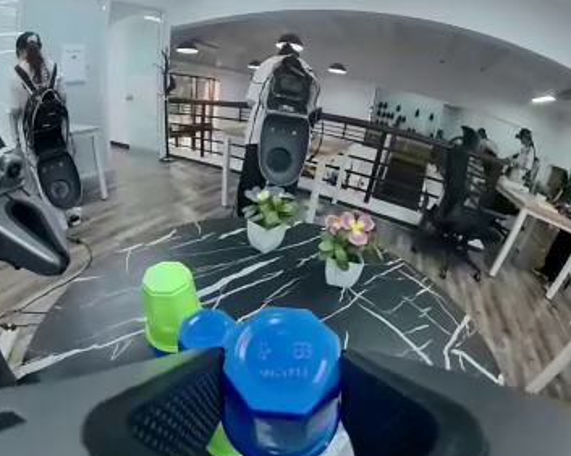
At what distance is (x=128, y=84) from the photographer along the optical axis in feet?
10.080

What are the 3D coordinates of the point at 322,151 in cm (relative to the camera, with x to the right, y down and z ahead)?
(28.1, -58.1, 179.0)

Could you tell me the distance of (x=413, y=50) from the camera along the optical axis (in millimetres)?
3280

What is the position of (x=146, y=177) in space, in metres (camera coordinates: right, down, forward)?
(-1.803, -0.663, 2.893)

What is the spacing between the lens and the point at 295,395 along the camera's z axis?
0.076 m

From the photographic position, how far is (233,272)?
481 mm

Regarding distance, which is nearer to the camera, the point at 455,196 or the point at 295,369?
the point at 295,369

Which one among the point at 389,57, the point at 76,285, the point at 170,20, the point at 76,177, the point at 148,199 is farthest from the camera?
the point at 389,57

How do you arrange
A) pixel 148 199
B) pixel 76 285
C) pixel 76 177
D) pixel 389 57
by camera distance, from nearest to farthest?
pixel 76 285
pixel 76 177
pixel 148 199
pixel 389 57

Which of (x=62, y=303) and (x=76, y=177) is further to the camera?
(x=76, y=177)

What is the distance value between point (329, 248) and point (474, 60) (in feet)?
16.001

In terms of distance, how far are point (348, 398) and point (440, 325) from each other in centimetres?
44.3

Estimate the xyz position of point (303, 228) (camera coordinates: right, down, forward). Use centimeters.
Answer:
(5.0, 0.3, 67.9)

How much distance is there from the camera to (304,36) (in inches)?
144.21

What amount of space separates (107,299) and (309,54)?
484.1cm

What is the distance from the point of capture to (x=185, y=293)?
0.737 feet

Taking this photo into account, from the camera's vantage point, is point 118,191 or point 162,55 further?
point 162,55

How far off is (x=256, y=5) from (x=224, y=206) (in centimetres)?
237.1

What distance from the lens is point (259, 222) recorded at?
1.733 feet

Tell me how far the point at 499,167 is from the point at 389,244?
1400 millimetres

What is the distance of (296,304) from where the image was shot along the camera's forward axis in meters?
0.425

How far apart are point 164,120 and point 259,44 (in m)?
2.282

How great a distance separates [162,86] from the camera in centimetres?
300.4
